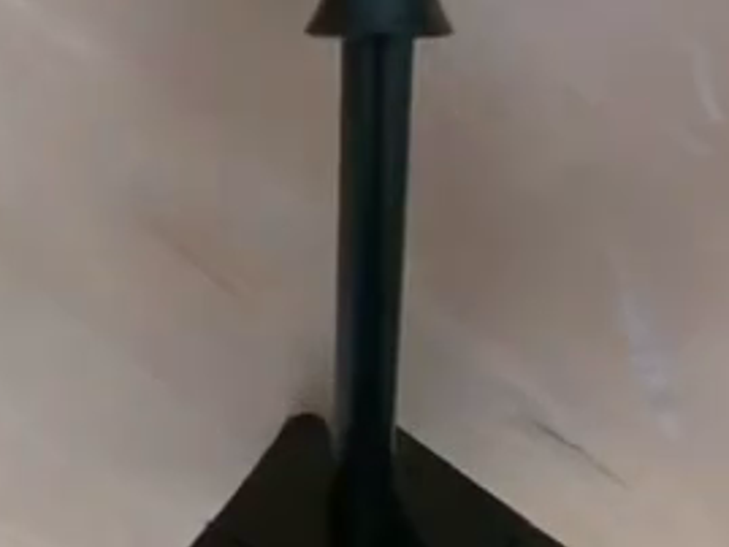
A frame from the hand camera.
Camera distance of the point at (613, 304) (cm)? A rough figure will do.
Approximately 10 cm
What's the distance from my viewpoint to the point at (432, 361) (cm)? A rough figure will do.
Approximately 10 cm
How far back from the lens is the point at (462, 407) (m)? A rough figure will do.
Approximately 0.10 m
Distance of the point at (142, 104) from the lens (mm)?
Approximately 84 mm
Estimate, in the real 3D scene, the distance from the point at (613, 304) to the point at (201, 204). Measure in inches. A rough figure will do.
Approximately 2 in
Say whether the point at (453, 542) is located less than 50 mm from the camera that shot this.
No
